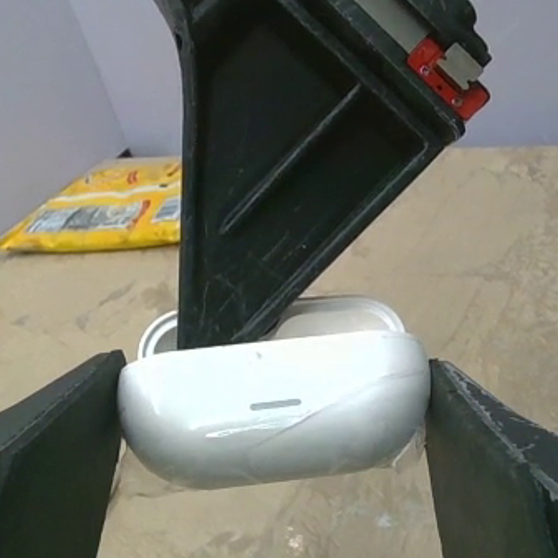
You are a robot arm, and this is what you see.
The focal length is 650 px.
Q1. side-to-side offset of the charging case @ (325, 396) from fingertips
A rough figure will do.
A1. Estimate: 11mm to the right.

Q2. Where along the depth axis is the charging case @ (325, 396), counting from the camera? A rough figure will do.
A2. Its depth is about 126mm.

